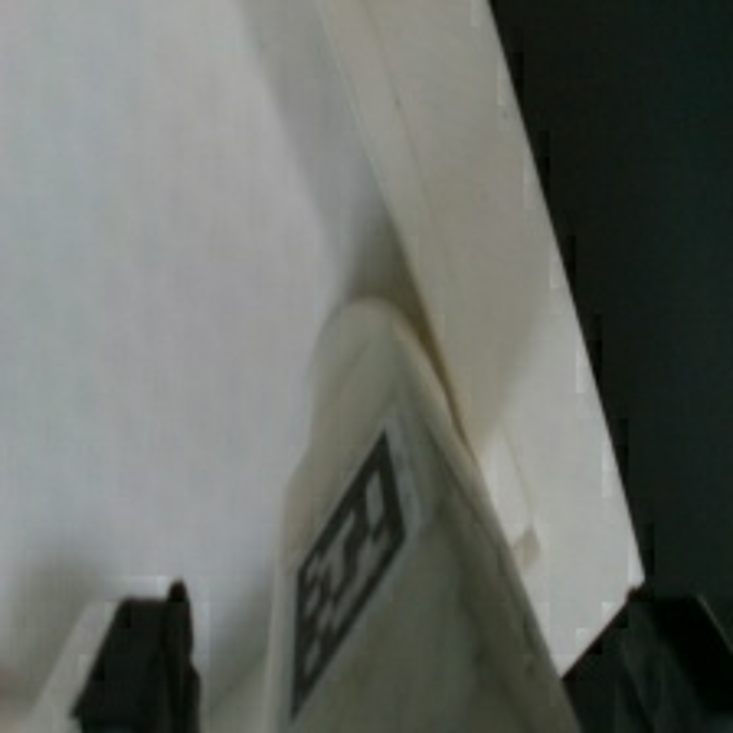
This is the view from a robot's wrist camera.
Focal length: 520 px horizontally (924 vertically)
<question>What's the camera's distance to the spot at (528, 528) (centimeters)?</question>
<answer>11.6 cm</answer>
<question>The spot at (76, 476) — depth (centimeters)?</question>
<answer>13.0 cm</answer>
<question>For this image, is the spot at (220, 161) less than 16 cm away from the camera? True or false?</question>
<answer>true</answer>
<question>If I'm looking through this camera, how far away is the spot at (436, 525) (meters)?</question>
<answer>0.062 m</answer>
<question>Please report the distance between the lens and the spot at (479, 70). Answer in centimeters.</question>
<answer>10.0 cm</answer>
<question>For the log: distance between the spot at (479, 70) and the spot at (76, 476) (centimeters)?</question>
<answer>11.0 cm</answer>
